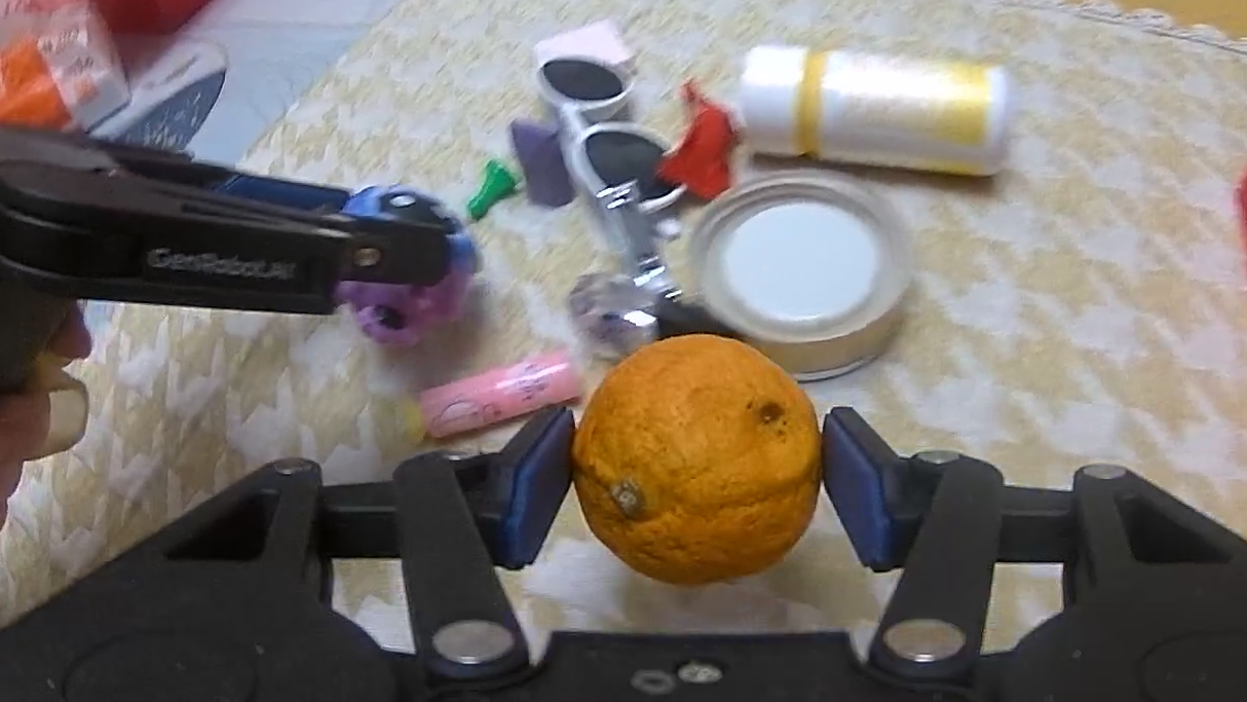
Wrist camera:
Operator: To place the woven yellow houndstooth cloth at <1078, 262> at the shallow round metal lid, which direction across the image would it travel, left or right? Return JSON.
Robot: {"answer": "left"}
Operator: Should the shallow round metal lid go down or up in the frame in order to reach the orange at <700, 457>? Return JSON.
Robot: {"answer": "down"}
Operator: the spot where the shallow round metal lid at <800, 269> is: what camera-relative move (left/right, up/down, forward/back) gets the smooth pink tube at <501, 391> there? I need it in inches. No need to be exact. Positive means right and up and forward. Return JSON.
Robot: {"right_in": 4, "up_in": 2, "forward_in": 1}
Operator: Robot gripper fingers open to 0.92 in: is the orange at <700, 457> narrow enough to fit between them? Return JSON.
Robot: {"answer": false}
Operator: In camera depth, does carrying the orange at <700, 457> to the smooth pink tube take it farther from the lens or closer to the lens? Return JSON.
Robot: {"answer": "farther"}
